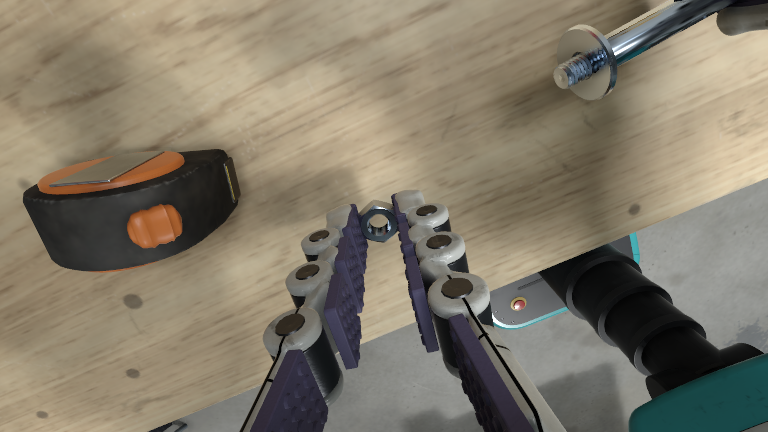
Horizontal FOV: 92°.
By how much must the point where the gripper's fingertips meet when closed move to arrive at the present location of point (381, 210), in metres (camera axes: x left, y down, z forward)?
(-0.001, -0.012, 0.007)

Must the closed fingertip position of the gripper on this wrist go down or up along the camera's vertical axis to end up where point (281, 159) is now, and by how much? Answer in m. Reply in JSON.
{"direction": "up", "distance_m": 0.040}

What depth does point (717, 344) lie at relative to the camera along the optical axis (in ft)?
5.086

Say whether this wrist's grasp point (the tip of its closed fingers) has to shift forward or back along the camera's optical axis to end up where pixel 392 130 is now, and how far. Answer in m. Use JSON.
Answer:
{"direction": "forward", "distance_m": 0.051}

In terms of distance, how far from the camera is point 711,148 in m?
0.219

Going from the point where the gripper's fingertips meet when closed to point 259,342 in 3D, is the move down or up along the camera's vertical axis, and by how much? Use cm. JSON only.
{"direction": "down", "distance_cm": 7.4}

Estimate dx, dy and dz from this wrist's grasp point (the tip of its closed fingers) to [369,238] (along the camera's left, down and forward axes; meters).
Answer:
(0.005, 0.000, 0.012)

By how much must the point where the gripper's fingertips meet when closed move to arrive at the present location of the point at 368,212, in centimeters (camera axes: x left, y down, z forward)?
(0.5, -1.1, 0.7)

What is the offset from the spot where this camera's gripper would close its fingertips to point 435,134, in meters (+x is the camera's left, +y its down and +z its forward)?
(-0.030, -0.054, 0.053)

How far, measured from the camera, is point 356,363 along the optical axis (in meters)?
0.106

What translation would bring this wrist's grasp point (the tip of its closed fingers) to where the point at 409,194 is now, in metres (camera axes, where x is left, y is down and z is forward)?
(-0.012, -0.019, 0.003)

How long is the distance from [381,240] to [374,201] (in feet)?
0.057

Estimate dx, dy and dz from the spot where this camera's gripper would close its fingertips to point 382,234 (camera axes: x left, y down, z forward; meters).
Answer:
(-0.001, -0.002, 0.012)

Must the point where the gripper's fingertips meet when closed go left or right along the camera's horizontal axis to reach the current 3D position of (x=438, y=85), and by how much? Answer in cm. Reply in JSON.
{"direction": "right", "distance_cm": 3.0}

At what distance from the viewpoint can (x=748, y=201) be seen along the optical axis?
128.9 cm

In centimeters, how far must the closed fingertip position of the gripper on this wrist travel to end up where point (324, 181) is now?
7.3

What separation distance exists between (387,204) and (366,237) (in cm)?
1.7

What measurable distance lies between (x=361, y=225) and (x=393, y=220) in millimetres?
14

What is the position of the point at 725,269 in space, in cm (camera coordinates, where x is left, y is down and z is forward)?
(-128.0, 20.1, 139.8)

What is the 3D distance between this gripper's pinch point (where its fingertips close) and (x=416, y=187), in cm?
7.2
